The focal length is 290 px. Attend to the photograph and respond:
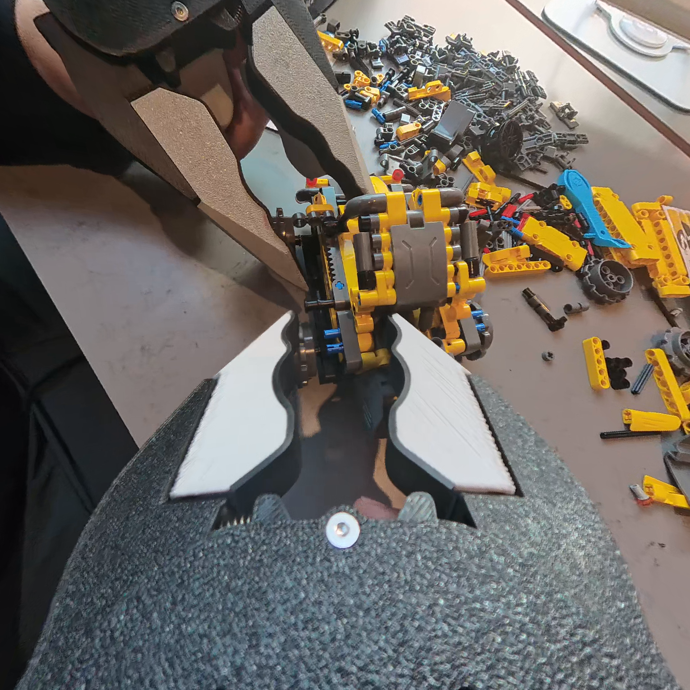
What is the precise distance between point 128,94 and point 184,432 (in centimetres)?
13.5

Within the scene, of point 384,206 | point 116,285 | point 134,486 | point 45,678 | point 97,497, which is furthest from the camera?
point 97,497

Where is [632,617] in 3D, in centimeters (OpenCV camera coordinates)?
(4.6, 4.3, 4.6)

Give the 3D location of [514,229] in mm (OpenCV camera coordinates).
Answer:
(141, -96, 241)

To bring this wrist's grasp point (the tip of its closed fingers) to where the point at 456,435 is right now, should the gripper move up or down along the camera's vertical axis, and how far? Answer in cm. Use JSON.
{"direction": "down", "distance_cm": 3.7}

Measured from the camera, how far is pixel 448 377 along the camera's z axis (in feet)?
0.308

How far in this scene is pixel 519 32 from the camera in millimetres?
348

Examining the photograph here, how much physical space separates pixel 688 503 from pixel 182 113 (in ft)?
1.187

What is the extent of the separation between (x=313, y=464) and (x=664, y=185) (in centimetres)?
43.9

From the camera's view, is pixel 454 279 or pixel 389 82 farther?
pixel 389 82

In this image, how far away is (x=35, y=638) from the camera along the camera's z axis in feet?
0.684

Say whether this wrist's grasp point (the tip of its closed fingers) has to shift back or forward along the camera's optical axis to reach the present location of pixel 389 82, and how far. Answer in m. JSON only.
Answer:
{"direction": "forward", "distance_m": 0.130}

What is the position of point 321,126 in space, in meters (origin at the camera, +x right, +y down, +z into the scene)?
(-0.011, -0.105, 0.139)

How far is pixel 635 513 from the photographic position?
0.192 metres

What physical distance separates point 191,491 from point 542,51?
0.542m

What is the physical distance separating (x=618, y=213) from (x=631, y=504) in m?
0.238

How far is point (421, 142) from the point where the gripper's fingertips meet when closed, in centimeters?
21.5

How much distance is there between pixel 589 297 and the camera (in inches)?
9.50

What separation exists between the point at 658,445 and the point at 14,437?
489 mm

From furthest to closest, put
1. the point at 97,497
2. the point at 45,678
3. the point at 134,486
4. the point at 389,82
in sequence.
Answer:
1. the point at 389,82
2. the point at 97,497
3. the point at 134,486
4. the point at 45,678

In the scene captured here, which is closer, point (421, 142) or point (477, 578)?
point (477, 578)

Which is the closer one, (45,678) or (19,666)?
(45,678)

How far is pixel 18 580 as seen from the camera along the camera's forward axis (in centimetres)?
20.8

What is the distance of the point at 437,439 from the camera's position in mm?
73

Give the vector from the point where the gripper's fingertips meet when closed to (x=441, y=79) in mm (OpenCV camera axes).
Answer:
(96, -248, 133)

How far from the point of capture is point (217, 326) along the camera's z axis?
0.636 feet

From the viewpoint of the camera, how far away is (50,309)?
292 mm
